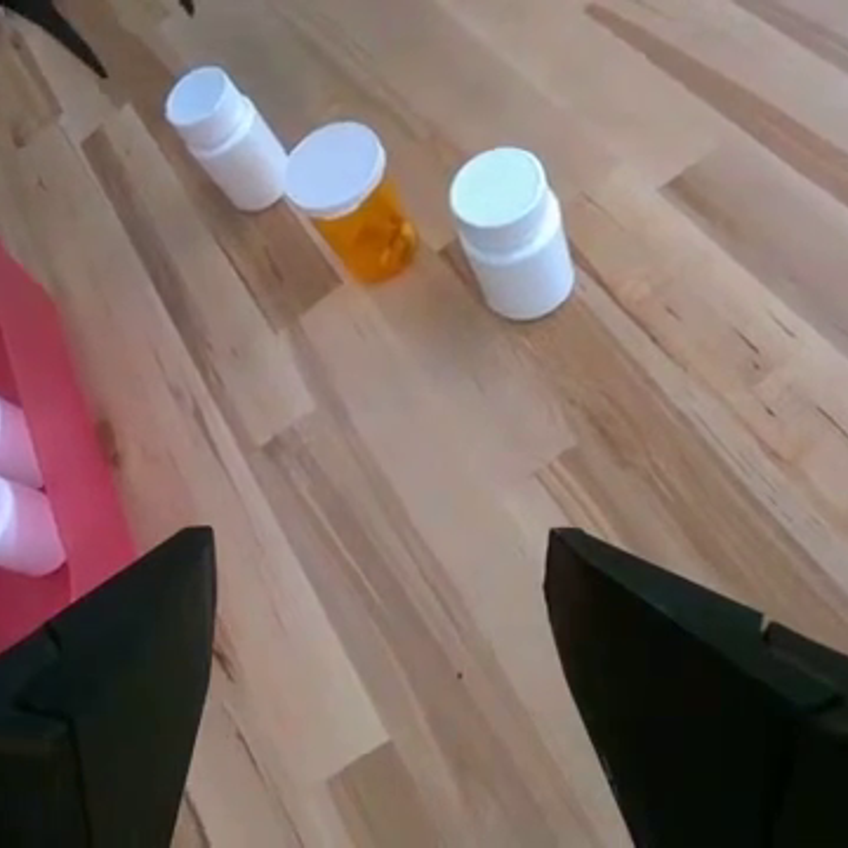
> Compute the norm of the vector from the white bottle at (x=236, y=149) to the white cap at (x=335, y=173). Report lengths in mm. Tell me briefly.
About 81 mm.
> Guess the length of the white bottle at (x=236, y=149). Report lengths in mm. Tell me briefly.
Approximately 77 mm.
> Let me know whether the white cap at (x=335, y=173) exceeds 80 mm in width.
no
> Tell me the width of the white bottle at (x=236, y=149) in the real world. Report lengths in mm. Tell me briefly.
Probably around 38 mm.
